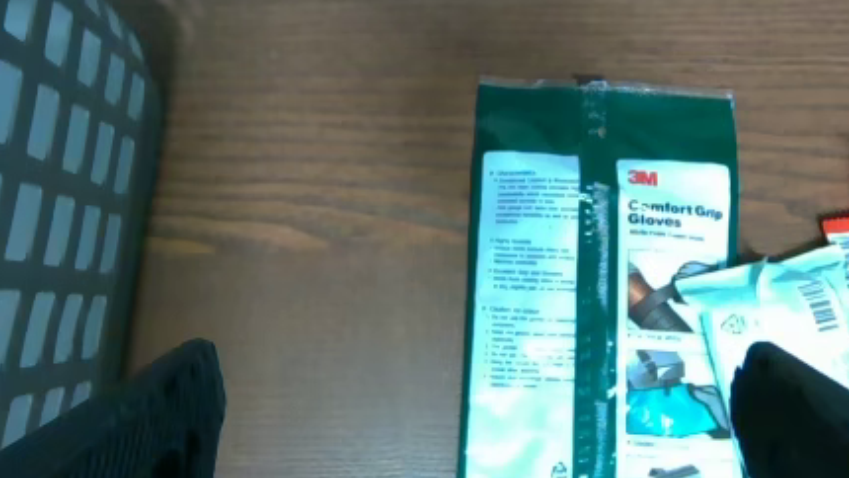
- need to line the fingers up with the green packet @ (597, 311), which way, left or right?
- right
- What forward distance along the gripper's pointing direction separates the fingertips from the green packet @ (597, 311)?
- 17.6 cm
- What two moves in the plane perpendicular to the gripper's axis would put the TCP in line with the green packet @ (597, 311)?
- right: 6.1 cm, then down: 13.6 cm
